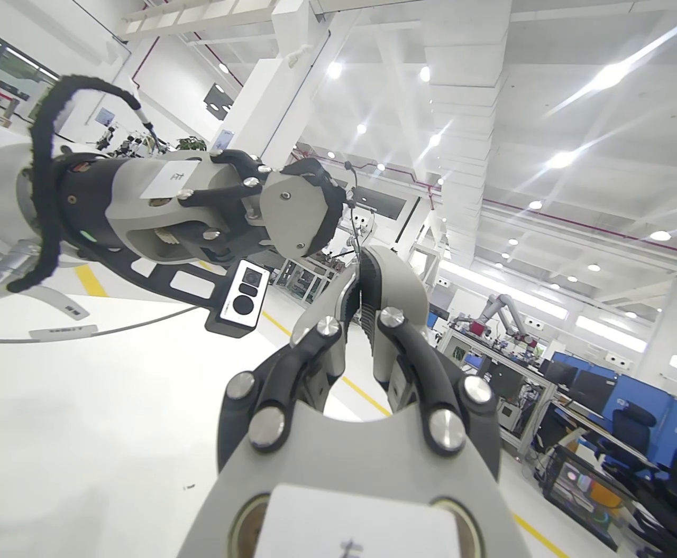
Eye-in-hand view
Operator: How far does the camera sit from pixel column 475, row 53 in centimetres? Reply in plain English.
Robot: Pixel column 475, row 53 is at a depth of 221 cm.
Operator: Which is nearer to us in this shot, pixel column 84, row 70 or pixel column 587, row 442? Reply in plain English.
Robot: Comparing how far pixel column 84, row 70 and pixel column 587, row 442 are from the camera, the nearer is pixel column 587, row 442.
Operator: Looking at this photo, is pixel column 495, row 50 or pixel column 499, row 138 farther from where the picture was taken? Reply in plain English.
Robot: Comparing pixel column 495, row 50 with pixel column 499, row 138, the object at greater depth is pixel column 499, row 138.
